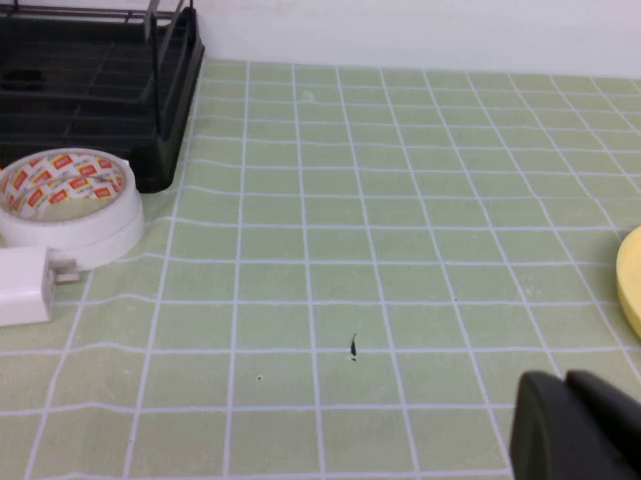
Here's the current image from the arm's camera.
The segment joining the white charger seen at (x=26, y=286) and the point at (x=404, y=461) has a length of 225 mm.
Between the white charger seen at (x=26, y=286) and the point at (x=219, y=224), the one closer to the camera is the white charger seen at (x=26, y=286).
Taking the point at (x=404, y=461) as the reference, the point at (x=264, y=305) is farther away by 66 mm.
